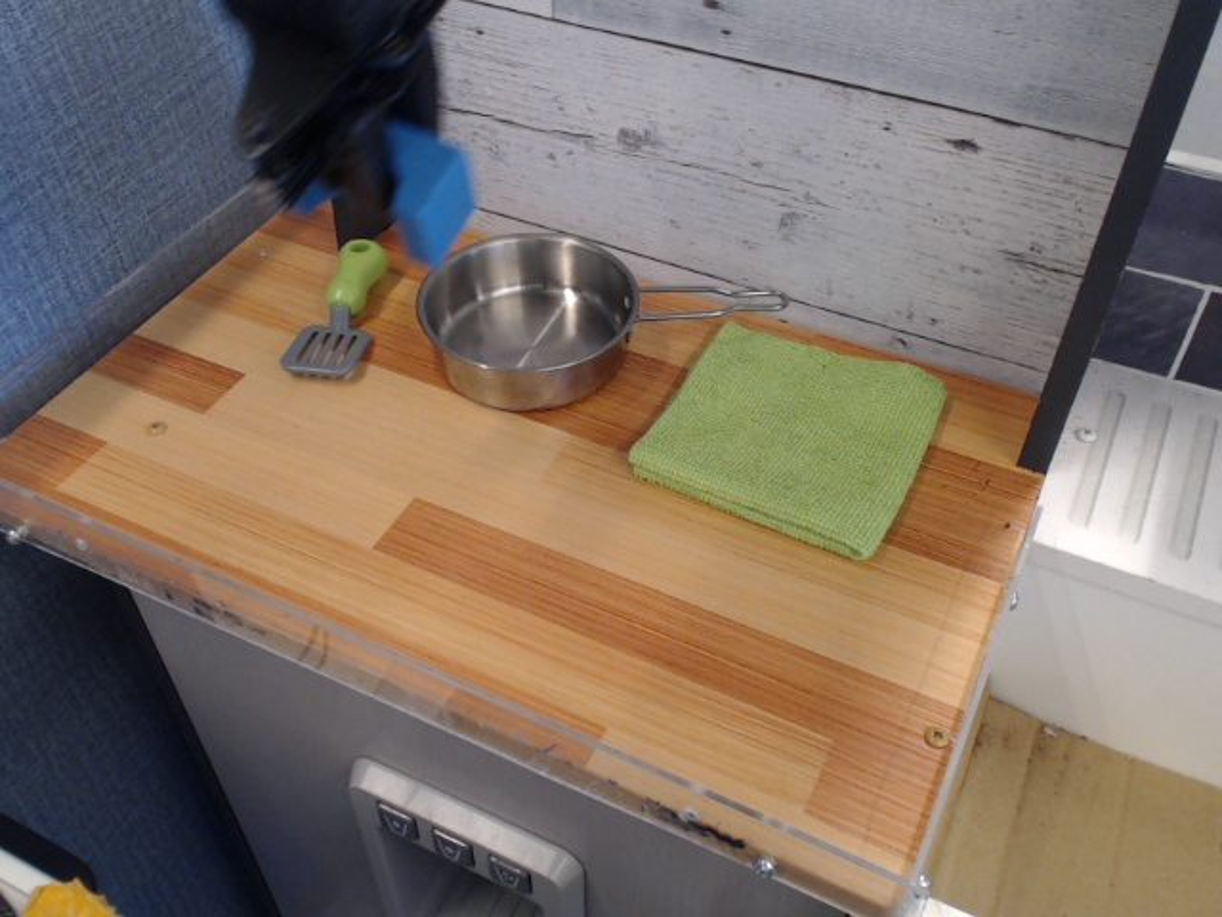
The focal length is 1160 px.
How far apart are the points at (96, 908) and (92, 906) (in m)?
0.001
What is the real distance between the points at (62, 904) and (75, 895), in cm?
0.3
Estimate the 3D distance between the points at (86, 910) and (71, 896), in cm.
0.5
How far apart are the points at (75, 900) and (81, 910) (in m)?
0.003
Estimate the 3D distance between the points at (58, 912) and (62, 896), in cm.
0.3
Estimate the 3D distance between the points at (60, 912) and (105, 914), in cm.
1.0
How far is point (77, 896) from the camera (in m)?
0.25
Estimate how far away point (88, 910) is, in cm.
24.9
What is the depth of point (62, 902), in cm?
25.0
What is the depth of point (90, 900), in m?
0.25
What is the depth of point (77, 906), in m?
0.25
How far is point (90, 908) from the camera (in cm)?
24.9
